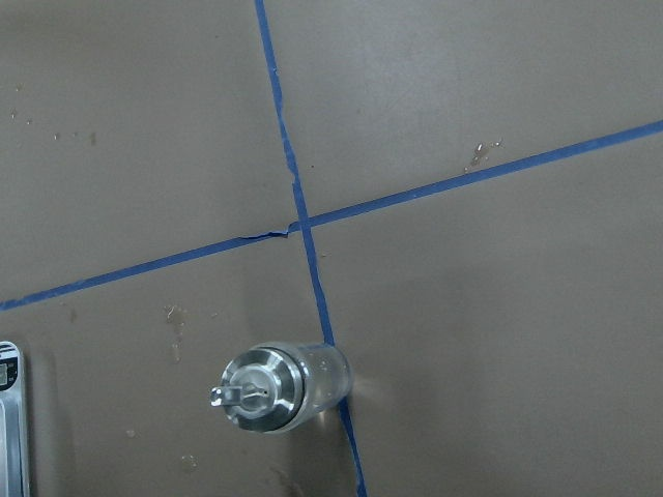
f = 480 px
The camera depth at point (572, 430) is 41 cm.
For point (538, 276) versus point (3, 193), closer to the camera is point (538, 276).
The direct distance between point (538, 276) and point (609, 121) works out to 16 cm.
Of the pair point (609, 121) and point (31, 311), the one farther out is point (31, 311).
Point (29, 17) and point (572, 430) are 77 cm apart.
